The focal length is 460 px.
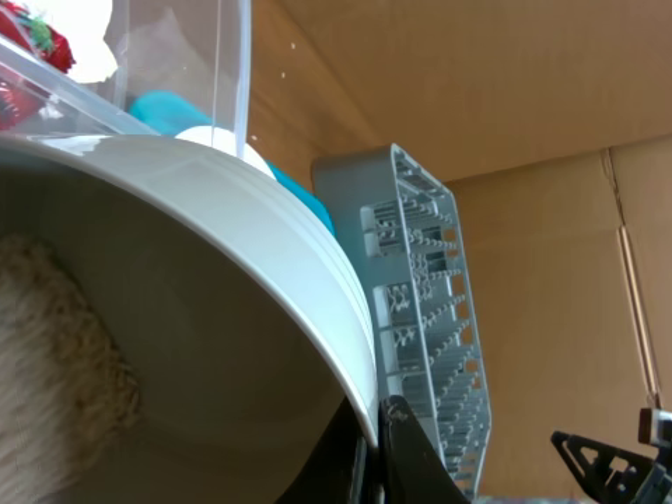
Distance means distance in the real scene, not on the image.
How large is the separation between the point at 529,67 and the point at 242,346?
728 millimetres

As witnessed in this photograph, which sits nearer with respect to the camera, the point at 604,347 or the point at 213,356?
the point at 213,356

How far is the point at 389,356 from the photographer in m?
0.529

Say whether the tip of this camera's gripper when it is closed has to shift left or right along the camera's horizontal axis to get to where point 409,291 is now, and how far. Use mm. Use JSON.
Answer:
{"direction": "right", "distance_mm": 78}

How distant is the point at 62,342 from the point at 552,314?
110.4 cm

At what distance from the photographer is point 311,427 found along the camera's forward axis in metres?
0.124

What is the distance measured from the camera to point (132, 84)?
303 millimetres

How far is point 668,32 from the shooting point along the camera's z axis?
2.053 ft

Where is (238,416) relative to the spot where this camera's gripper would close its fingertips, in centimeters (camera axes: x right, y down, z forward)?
(-3.5, 1.4, 4.0)

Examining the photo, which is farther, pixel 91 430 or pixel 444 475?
pixel 91 430

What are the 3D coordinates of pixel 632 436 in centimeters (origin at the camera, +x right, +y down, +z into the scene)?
(66.6, 41.5, 96.0)

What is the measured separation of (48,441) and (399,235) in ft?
1.444

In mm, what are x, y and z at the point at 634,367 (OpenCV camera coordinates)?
(676, 262, 967)

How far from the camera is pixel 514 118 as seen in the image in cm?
83.3

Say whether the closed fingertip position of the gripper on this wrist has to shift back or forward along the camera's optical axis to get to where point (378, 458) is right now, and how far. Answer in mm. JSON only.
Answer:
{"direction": "back", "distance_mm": 21}

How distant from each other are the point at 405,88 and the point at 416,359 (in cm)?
44.5

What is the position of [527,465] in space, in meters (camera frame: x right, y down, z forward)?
(0.451, 0.504, 1.030)

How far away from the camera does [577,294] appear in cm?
102.9

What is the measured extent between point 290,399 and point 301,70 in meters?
0.526

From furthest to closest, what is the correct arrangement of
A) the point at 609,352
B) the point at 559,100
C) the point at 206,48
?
the point at 609,352 → the point at 559,100 → the point at 206,48

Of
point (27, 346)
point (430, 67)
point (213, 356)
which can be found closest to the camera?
point (27, 346)

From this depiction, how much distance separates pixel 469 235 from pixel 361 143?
51.8cm

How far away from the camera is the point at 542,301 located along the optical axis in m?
1.057

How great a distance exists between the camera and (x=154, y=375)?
13.6 cm

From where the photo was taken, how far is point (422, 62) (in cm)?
67.4

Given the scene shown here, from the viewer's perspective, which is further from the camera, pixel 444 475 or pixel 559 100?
pixel 559 100

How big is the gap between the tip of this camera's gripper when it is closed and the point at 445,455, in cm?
63.4
